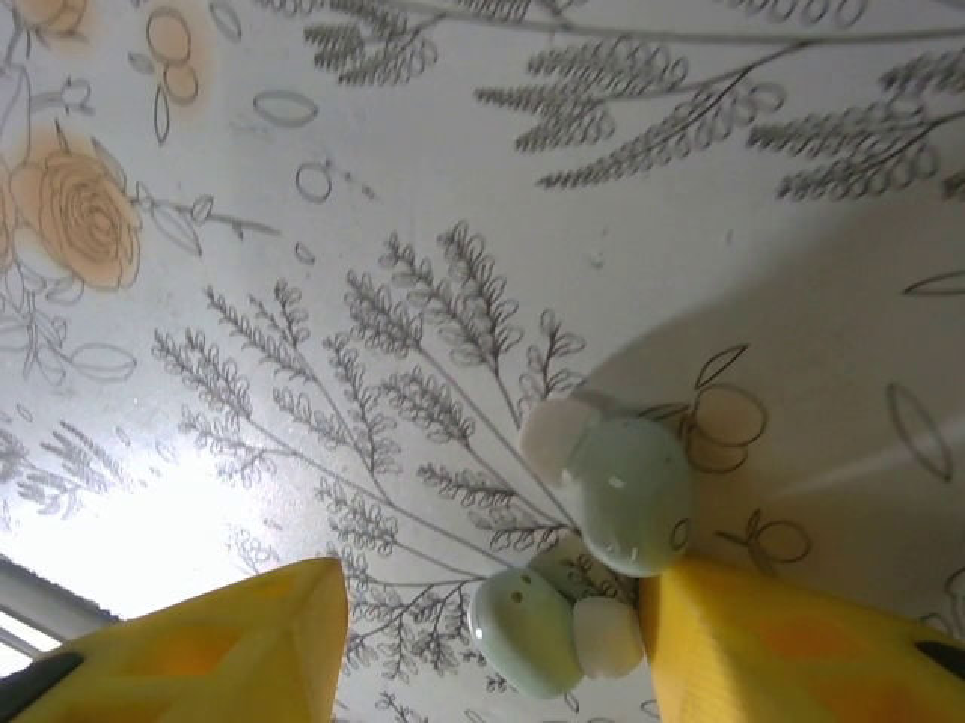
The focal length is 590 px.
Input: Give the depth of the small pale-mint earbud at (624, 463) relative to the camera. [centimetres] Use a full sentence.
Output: Relative to the camera, the small pale-mint earbud at (624, 463) sits at a depth of 8 cm.
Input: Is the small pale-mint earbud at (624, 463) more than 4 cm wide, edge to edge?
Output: no
